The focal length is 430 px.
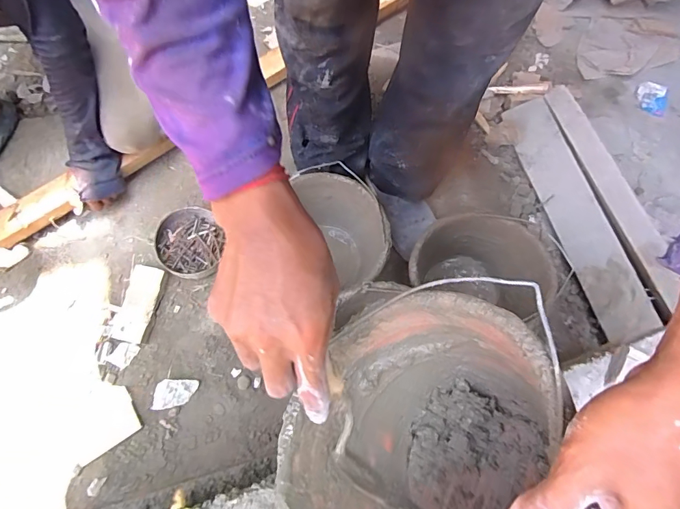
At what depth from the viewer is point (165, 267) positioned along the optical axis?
81.5 cm

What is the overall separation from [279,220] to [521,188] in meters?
0.805

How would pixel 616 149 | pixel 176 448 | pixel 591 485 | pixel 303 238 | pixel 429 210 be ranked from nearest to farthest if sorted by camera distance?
pixel 591 485 < pixel 303 238 < pixel 176 448 < pixel 429 210 < pixel 616 149

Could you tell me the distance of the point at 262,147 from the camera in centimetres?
27.5

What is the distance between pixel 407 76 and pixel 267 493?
614mm

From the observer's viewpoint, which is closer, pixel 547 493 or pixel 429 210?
pixel 547 493

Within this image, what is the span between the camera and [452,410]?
1.418ft

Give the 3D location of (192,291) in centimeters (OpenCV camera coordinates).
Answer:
(-29.4, 7.3, 84.9)

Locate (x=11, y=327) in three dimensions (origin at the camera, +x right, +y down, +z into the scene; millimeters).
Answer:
(-648, 144, 842)

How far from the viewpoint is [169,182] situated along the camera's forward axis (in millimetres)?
918

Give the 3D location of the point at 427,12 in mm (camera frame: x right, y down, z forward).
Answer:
(119, -329, 581)

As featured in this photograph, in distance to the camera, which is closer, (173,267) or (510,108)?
(173,267)

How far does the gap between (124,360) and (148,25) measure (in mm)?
704

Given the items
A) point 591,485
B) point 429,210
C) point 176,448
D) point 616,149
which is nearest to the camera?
point 591,485

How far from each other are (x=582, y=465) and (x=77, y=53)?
838 mm

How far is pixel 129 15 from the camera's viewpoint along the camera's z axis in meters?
0.240

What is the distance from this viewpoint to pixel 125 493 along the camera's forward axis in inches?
28.66

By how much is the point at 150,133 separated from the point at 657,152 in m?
1.086

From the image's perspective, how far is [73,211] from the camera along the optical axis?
83.1cm

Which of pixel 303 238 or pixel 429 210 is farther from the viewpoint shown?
pixel 429 210

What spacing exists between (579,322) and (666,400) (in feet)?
2.434

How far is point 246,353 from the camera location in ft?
1.019

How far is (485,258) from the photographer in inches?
31.93
